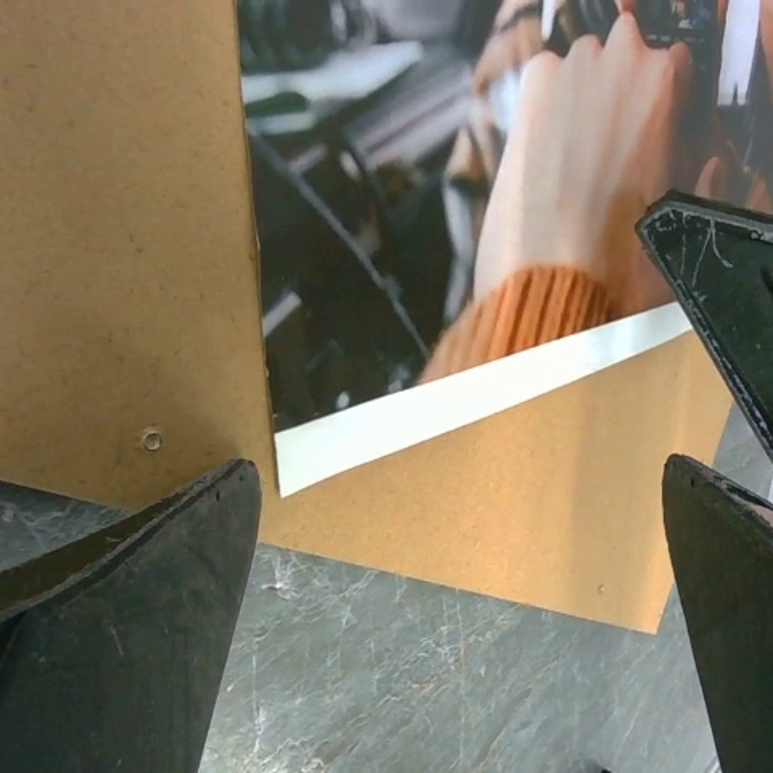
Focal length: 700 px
To reach the brown backing board @ x=16, y=318, the hand has to go left.
